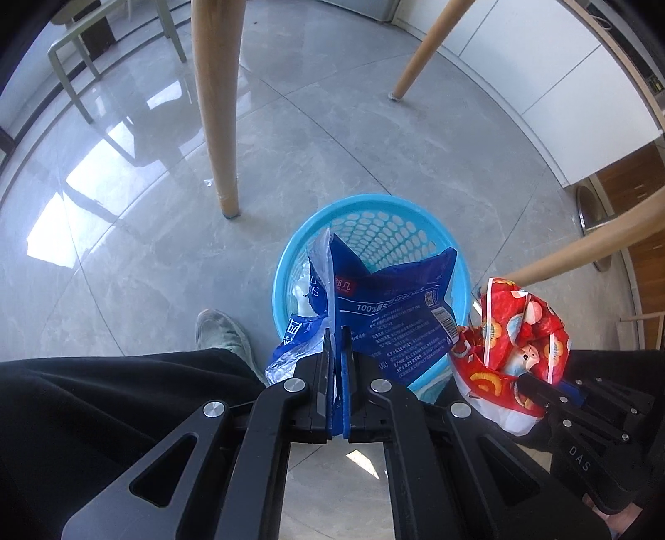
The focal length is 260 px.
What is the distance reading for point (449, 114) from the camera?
71.8 centimetres

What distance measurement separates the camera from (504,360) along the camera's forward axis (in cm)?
15.3

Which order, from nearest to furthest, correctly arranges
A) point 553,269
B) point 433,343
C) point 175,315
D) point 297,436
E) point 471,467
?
point 471,467
point 297,436
point 433,343
point 553,269
point 175,315

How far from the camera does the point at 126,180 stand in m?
0.508

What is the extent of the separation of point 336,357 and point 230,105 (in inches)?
10.85

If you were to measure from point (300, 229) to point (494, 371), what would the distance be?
0.256 metres

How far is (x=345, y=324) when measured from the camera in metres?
0.132

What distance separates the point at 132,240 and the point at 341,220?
543mm

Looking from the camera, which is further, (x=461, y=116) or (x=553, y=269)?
(x=461, y=116)

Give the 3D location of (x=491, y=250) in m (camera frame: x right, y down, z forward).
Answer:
(0.458, -0.069, 0.648)

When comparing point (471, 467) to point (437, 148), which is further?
point (437, 148)

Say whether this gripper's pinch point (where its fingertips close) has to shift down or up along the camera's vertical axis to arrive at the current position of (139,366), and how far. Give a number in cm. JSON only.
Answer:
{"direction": "down", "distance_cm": 5.8}

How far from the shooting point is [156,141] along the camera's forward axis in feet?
1.765

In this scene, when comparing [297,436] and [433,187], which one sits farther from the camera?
[433,187]

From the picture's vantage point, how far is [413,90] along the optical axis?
71.0cm

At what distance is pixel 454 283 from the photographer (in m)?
0.349

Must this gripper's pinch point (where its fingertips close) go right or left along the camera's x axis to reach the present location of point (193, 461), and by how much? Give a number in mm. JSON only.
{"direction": "left", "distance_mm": 35}

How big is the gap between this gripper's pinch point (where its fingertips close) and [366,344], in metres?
0.017

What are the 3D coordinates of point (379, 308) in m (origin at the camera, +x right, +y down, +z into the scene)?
(0.025, 0.020, 0.148)

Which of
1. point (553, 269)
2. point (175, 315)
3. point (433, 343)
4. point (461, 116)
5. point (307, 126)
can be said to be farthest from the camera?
point (461, 116)

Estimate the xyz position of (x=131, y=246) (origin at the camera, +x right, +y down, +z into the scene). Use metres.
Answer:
(-0.519, -0.070, 0.490)

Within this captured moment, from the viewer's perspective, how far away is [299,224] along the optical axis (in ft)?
1.864

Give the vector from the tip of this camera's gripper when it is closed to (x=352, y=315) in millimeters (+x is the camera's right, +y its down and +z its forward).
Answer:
(9, -12, 6)

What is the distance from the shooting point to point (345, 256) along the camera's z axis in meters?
0.135

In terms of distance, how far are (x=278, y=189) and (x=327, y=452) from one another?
25.04 inches

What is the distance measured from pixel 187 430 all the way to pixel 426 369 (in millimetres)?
134

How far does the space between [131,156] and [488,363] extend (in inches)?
36.06
